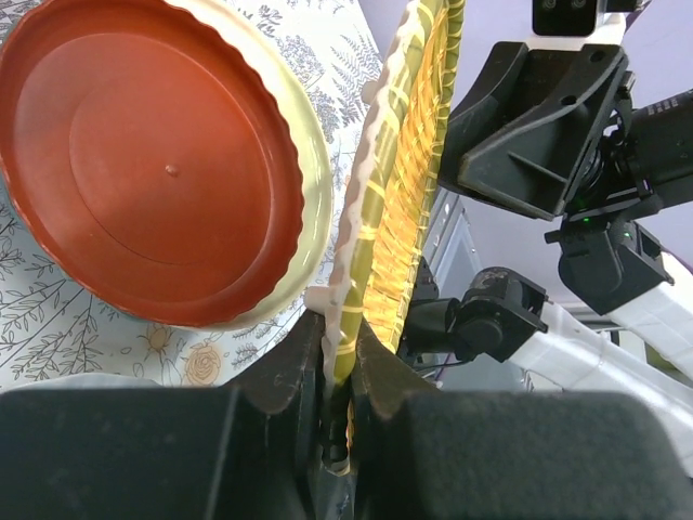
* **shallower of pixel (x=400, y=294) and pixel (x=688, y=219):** Pixel (x=400, y=294).
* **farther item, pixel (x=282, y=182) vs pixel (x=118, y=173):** Pixel (x=282, y=182).
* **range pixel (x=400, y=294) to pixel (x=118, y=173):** 152 millimetres.
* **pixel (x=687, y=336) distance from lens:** 335 millimetres.
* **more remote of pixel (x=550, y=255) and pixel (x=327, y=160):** Pixel (x=550, y=255).
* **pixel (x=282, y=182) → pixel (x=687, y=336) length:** 340 millimetres.
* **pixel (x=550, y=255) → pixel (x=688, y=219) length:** 188 millimetres.
